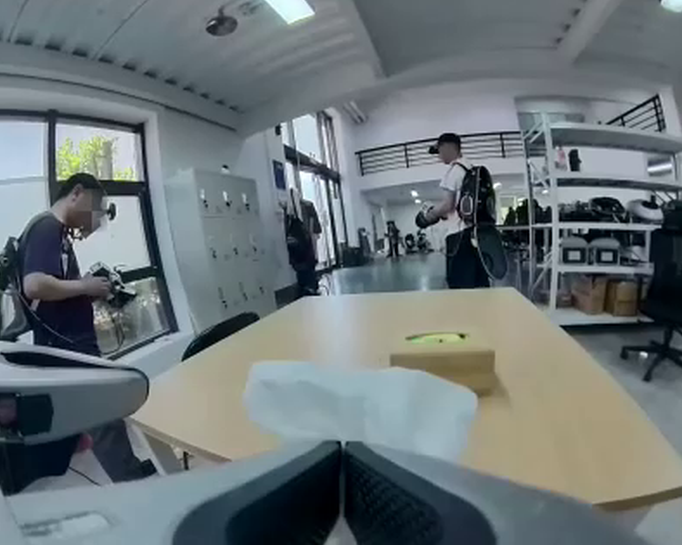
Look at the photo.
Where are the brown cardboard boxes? They are on the lowest shelf of the white shelving unit on the right.
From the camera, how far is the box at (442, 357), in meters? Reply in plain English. From the viewpoint of this photo, the box at (442, 357) is 0.34 m away.
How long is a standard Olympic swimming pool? A standard Olympic swimming pool is 50 metres long.
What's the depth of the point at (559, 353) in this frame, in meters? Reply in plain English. Measured from the camera, the point at (559, 353) is 0.42 m away.
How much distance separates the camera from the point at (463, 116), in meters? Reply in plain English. The scene depth at the point at (463, 116) is 4.98 m.
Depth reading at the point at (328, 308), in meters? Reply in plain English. The distance from the camera to the point at (328, 308) is 1.02 m.
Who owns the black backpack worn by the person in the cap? The photo can't show who owns the backpack, so I can't tell.
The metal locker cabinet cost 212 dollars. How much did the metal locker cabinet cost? The metal locker cabinet cost 212 dollars.
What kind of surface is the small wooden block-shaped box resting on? A light wood-coloured tabletop
